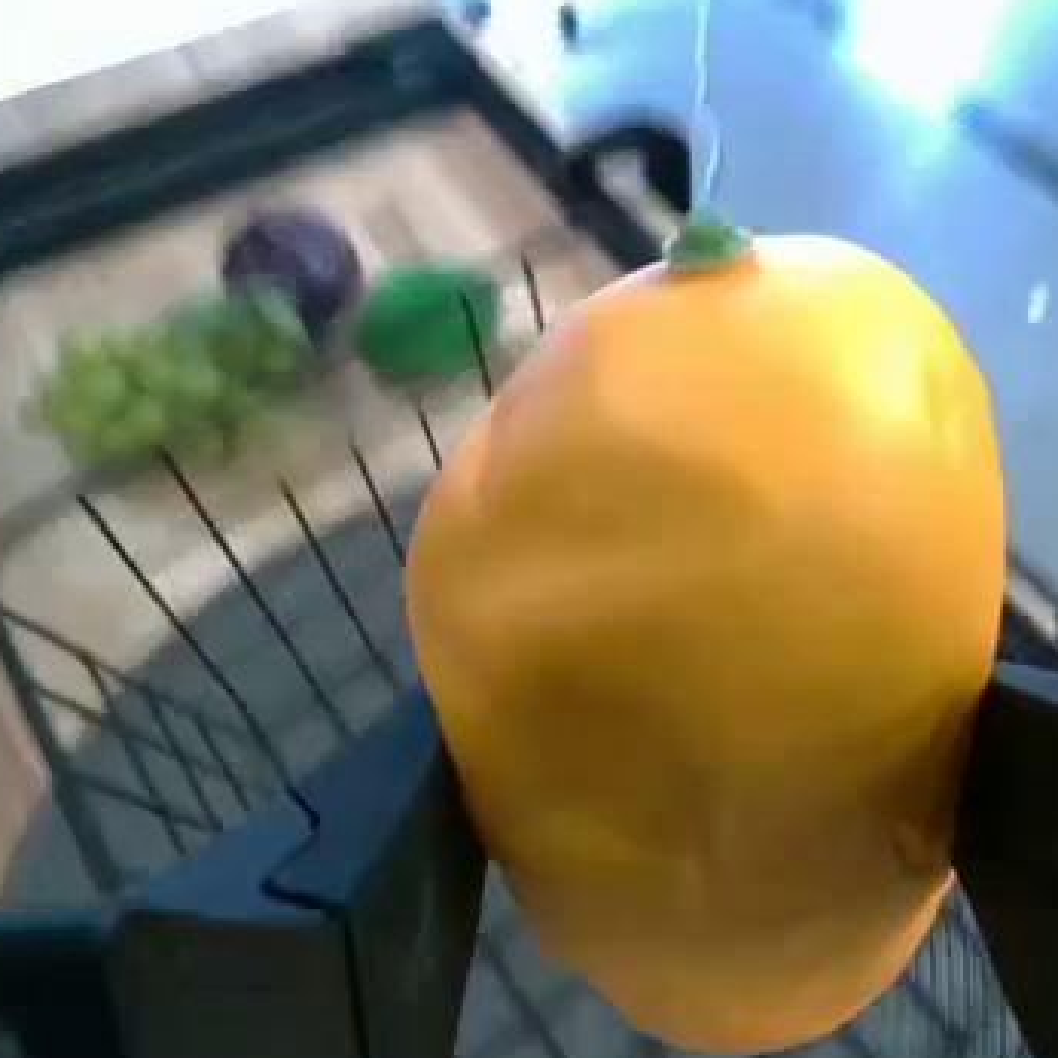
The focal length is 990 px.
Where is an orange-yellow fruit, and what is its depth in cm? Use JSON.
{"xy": [714, 641], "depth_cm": 7.7}
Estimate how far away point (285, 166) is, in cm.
54.3
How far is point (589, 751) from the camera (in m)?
0.082
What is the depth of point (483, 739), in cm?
8.6
